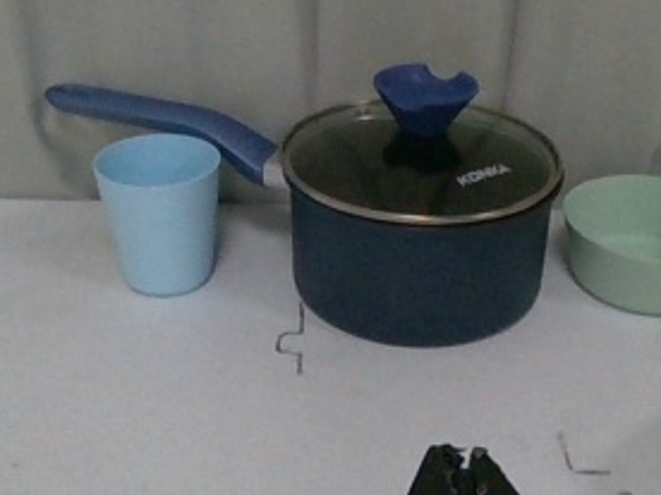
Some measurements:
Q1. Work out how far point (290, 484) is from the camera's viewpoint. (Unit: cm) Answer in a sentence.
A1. The camera is separated from point (290, 484) by 46.6 cm.

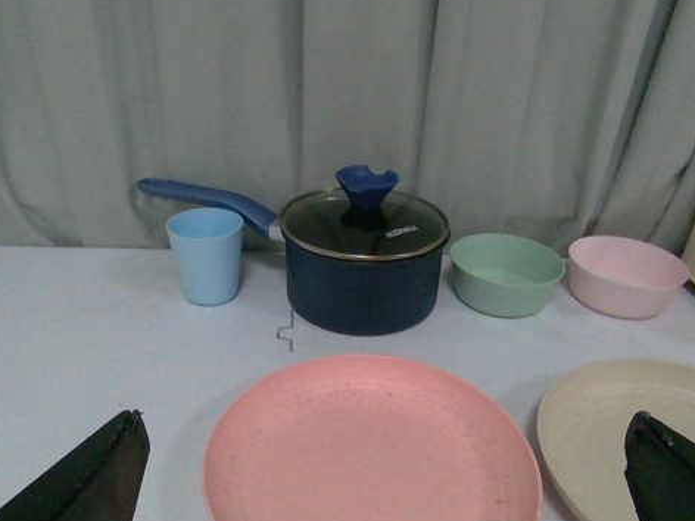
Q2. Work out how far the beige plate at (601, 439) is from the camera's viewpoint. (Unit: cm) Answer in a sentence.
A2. The camera is separated from the beige plate at (601, 439) by 45.1 cm.

